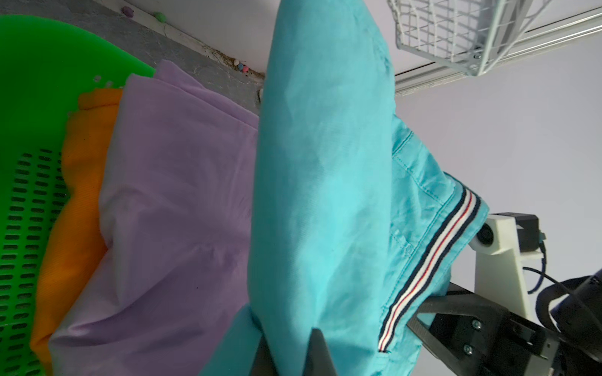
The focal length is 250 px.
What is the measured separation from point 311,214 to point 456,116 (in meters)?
0.61

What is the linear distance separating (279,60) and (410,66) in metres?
0.57

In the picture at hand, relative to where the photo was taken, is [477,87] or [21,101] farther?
[477,87]

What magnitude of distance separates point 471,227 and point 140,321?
0.24m

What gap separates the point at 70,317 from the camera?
5.83 inches

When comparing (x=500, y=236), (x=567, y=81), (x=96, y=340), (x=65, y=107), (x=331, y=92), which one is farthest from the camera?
(x=567, y=81)

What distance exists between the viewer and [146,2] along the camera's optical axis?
11.79 inches

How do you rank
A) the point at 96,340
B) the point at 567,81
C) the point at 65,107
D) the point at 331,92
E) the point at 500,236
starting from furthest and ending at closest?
1. the point at 567,81
2. the point at 500,236
3. the point at 65,107
4. the point at 96,340
5. the point at 331,92

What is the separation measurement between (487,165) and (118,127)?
635mm

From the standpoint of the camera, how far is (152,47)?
0.29 metres

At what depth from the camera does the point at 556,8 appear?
17.06 inches

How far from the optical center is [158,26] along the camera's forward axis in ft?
1.02

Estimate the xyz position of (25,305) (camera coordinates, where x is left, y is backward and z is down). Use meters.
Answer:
(0.206, -0.171, 0.082)

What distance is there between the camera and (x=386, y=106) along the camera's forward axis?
115 millimetres

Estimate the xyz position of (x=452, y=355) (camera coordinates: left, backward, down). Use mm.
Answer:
(-113, -194, 119)

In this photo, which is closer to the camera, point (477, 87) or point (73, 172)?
point (73, 172)

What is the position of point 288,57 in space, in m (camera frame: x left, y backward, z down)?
(0.004, -0.083, -0.039)

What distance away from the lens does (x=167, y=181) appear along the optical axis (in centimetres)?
16.5

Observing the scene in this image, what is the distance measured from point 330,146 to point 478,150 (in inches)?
23.33

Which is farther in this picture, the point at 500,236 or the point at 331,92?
the point at 500,236

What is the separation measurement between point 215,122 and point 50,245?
0.14 m

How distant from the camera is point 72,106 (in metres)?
0.17

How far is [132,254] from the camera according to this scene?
0.16 m
